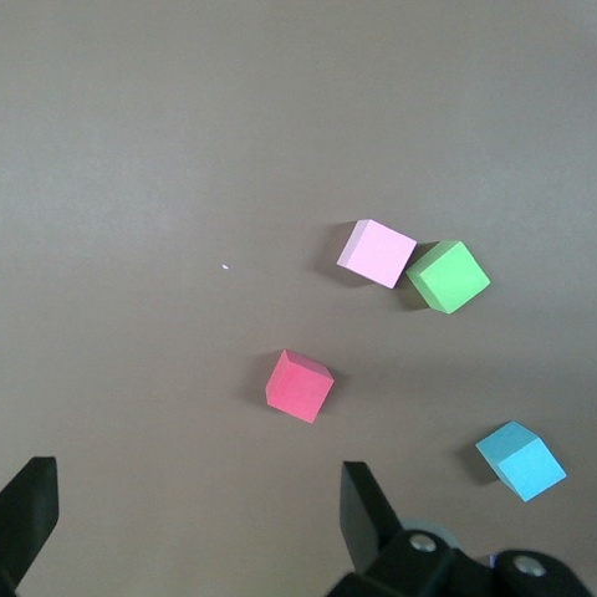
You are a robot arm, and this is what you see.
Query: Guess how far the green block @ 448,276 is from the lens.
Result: The green block @ 448,276 sits about 54.7 cm away.
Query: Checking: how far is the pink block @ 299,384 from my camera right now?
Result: About 56.9 cm.
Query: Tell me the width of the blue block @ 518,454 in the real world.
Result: That'd be about 6.7 cm.
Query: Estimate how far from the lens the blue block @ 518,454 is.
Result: The depth is 57.4 cm.
